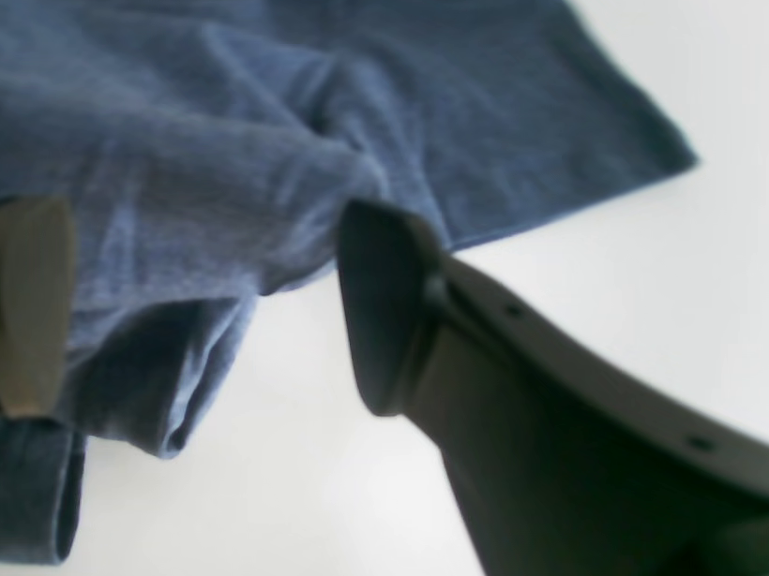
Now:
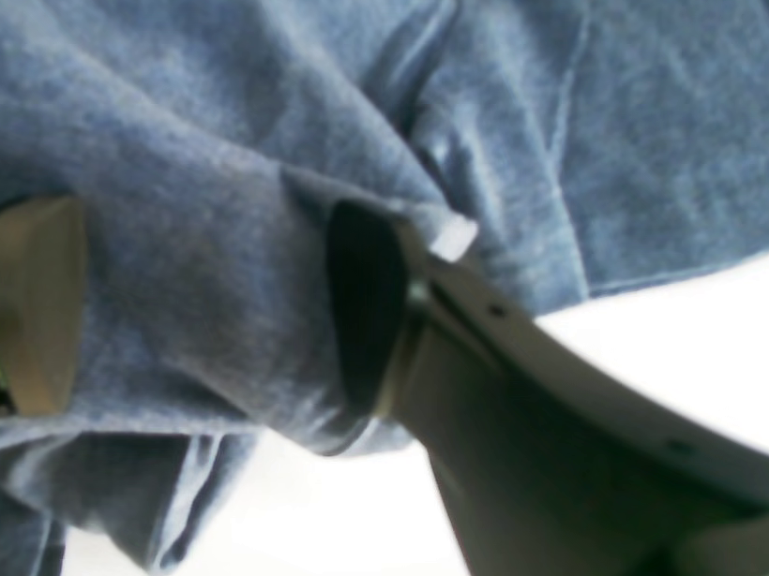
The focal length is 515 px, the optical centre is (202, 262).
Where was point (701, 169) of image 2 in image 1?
[511, 162]
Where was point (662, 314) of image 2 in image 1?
[500, 258]
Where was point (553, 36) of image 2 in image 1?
[403, 80]
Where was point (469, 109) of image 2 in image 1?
[357, 122]
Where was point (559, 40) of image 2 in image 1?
[407, 83]
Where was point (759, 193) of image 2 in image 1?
[556, 175]
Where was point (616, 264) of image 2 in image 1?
[466, 226]
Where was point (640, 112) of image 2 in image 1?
[466, 127]
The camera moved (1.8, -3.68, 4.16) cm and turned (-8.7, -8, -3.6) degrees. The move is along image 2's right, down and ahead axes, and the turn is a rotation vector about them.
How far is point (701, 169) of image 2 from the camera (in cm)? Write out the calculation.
Same point in image 1: (511, 162)
Lens distortion: small
Without the rotation = (511, 162) rotated by (8.7, 8, 3.6) degrees = (645, 88)
Disparity in y = 88 - 169 = -81 px
Pixels from centre = 88 - 262 = -174 px
Depth = (focal length × move down - pixels from centre × move ahead) / disparity = (515 × (-3.68) - (-174) × 4.16) / (-81) = (-1895.2 - (-723.84)) / (-81) = -1171.36 / (-81) = 14.5 cm
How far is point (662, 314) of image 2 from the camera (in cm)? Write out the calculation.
Same point in image 1: (500, 258)
Lens distortion: small
Without the rotation = (500, 258) rotated by (8.7, 8, 3.6) degrees = (611, 198)
Disparity in y = 198 - 314 = -116 px
Pixels from centre = 198 - 262 = -64 px
Depth = (focal length × move down - pixels from centre × move ahead) / disparity = (515 × (-3.68) - (-64) × 4.16) / (-116) = (-1895.2 - (-266.24)) / (-116) = -1628.96 / (-116) = 14.0 cm
